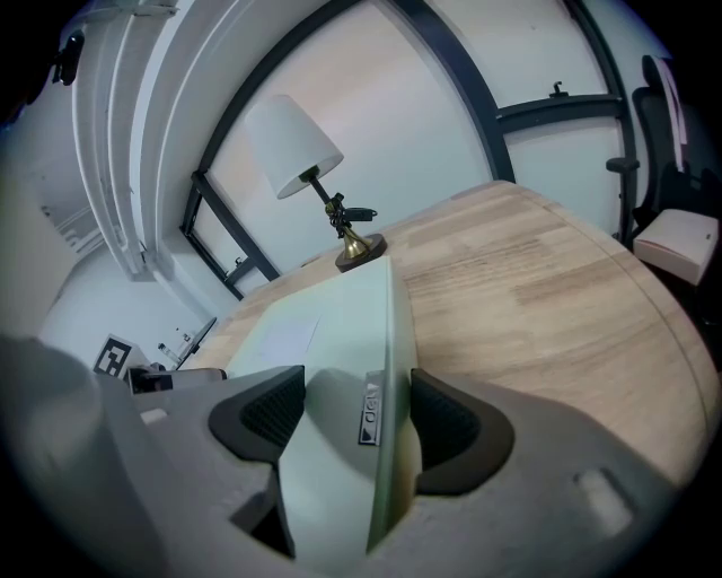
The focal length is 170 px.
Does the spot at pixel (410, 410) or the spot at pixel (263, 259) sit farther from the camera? the spot at pixel (263, 259)
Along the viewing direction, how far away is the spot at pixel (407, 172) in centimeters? 65.4 centimetres
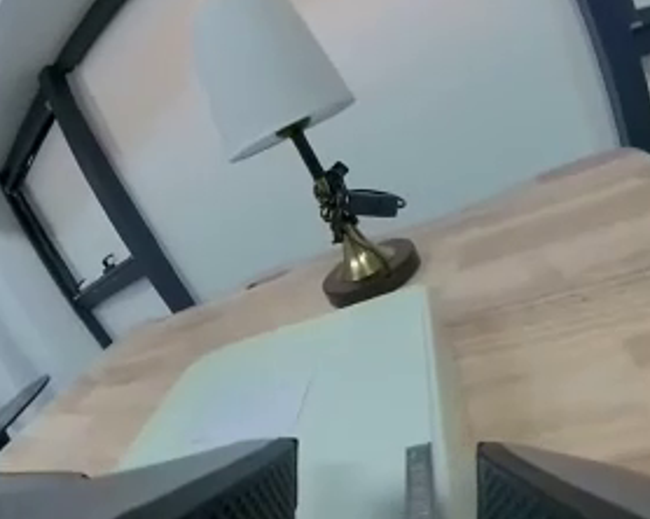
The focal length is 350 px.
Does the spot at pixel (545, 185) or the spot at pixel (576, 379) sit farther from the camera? the spot at pixel (545, 185)
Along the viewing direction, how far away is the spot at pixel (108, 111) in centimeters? 121.0 centimetres
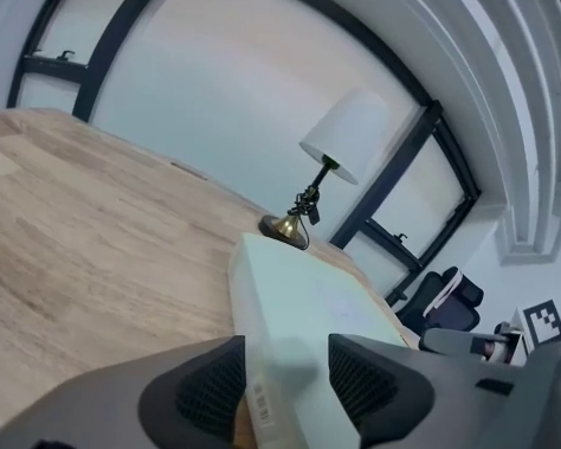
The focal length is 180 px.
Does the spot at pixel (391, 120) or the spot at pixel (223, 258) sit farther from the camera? the spot at pixel (391, 120)
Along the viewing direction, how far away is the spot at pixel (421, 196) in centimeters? 102.1 centimetres
